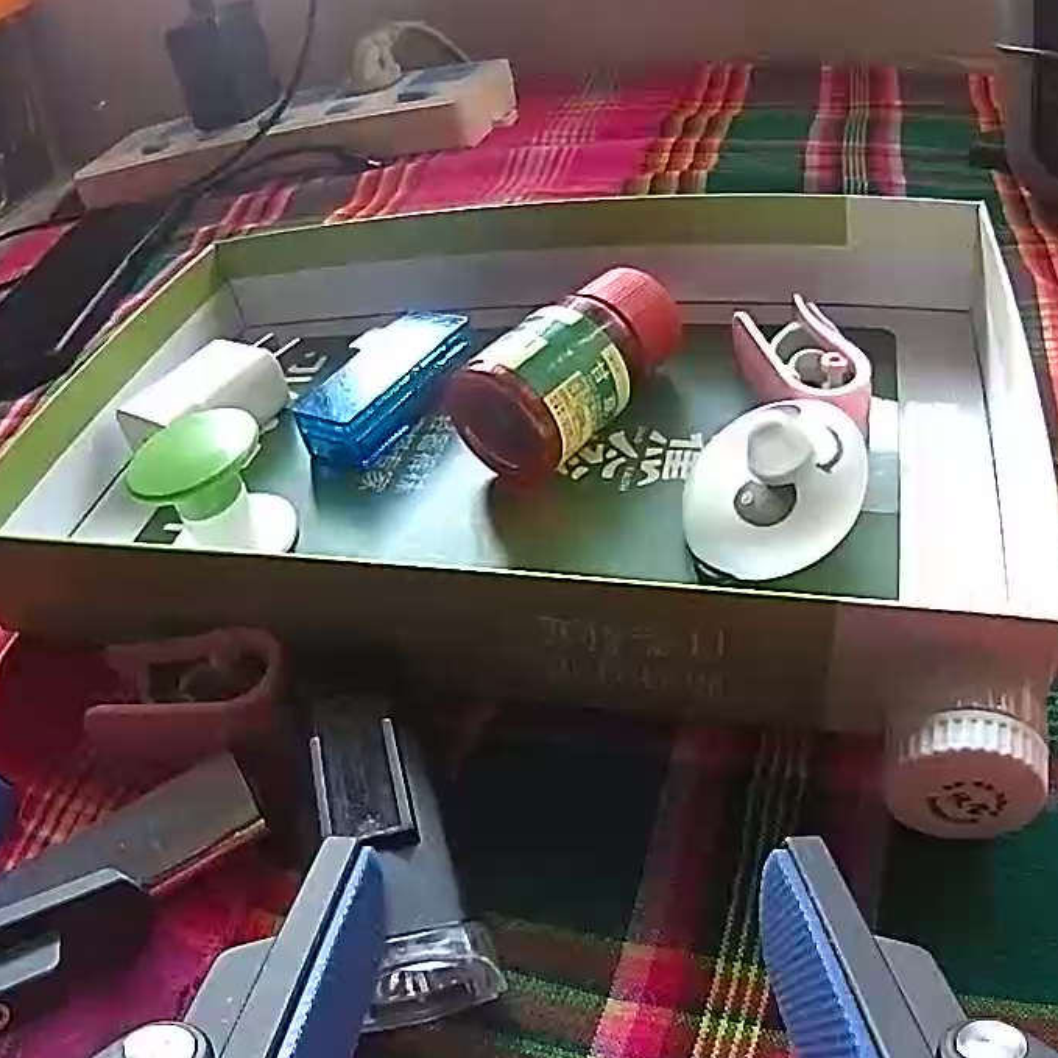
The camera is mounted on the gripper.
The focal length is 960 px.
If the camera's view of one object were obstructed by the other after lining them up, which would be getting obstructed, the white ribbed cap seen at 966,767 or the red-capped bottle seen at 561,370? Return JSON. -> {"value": "the red-capped bottle"}
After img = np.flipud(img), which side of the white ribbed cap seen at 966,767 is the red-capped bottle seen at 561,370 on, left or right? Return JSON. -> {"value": "left"}
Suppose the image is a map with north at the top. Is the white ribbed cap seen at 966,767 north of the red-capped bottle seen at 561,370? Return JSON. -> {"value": "no"}
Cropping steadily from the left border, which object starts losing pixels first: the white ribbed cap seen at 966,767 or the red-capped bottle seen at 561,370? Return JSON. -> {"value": "the red-capped bottle"}
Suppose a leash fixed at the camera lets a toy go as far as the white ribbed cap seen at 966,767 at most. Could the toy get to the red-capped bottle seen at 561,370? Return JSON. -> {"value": "no"}
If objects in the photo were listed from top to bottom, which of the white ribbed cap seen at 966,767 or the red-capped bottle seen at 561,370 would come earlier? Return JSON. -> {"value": "the red-capped bottle"}
